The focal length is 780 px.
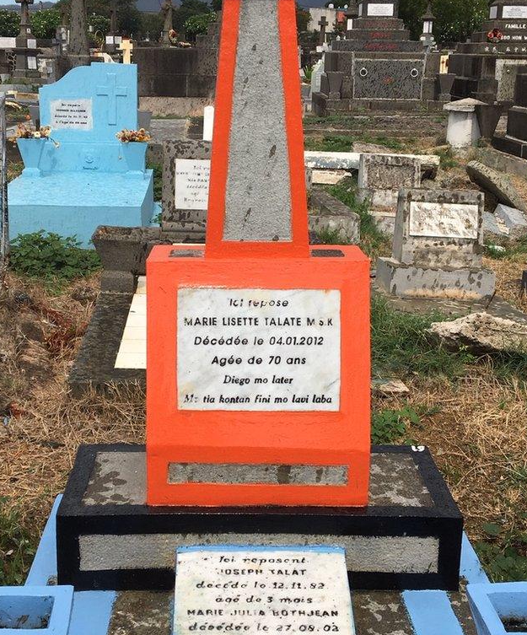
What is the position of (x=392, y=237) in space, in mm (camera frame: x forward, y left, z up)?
(8122, -1343, 838)

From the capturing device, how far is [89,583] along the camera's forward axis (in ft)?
8.79

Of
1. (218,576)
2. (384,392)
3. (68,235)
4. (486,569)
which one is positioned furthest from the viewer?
(68,235)

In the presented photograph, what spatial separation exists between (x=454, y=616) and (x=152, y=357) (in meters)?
1.29

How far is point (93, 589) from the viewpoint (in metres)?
2.68

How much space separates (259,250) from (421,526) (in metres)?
1.07

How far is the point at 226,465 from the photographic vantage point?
8.78 feet

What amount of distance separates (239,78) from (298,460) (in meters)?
1.30

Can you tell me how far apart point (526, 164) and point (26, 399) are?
971cm

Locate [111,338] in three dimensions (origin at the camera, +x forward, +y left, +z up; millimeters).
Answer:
(5070, 993, -137)

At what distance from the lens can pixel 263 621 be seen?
246 centimetres

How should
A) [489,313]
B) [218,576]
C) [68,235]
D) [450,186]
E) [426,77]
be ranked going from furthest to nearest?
1. [426,77]
2. [450,186]
3. [68,235]
4. [489,313]
5. [218,576]

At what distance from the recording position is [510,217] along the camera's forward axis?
9115mm

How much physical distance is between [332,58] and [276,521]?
16634mm

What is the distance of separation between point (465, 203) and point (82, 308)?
11.6 ft

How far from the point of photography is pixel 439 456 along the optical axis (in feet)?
13.1

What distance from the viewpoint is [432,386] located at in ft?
15.6

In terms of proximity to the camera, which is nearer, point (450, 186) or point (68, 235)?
point (68, 235)

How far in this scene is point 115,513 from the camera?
262cm

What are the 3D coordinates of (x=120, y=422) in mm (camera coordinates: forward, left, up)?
(4189, 769, -563)

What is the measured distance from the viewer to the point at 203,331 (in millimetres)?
2612

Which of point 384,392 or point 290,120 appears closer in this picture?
point 290,120

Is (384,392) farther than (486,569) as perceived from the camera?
Yes
